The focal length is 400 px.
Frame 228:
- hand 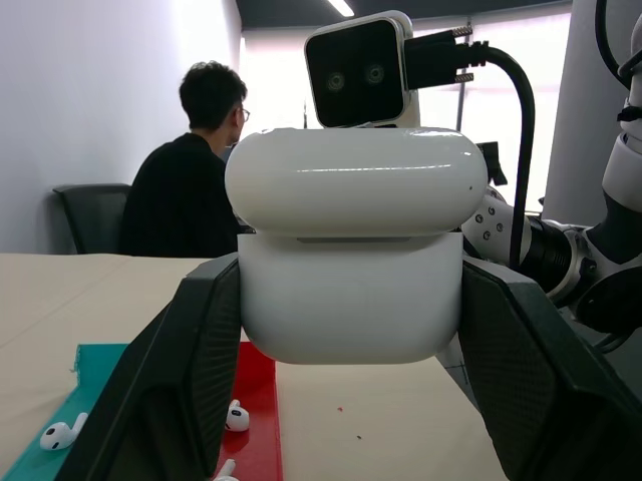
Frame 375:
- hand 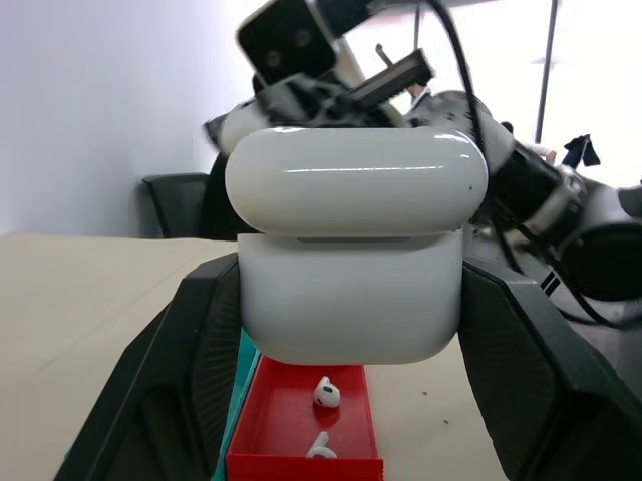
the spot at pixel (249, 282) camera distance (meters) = 0.089
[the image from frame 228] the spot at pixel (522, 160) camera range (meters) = 0.195
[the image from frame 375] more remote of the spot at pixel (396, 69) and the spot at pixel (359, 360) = spot at pixel (396, 69)
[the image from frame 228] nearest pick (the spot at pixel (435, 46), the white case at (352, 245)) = white case at (352, 245)
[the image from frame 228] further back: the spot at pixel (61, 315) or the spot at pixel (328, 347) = spot at pixel (61, 315)
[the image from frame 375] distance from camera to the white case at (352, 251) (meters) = 0.085
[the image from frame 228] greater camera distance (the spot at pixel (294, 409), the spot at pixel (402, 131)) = spot at pixel (294, 409)
